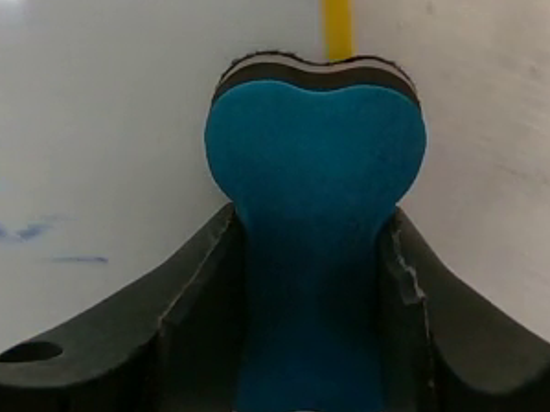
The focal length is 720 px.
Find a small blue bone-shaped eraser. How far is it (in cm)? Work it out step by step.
Location: (313, 146)
Edge pixels: (310, 410), (317, 64)
Size in pixels = √((317 − 310)² + (410 − 64)²) = 346 px
Actual size ≈ 6.6 cm
Distance from the camera = focal length × actual size / size in pixels = 720 × 6.6 / 346 = 13.7 cm
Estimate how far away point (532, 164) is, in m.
0.213
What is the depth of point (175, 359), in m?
0.080
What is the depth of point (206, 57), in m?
0.221
